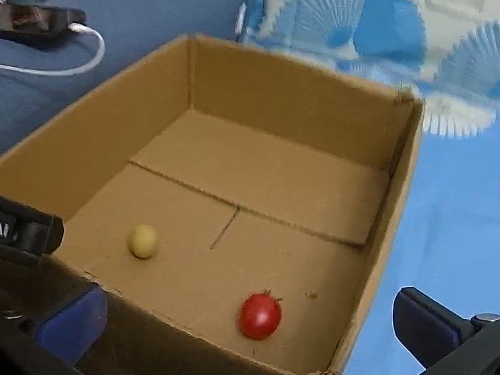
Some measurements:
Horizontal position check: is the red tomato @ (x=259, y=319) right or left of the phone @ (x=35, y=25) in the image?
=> right
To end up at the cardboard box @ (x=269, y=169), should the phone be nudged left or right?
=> right
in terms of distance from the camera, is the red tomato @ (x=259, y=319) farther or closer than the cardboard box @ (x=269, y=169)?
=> closer
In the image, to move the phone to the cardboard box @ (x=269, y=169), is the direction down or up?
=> down
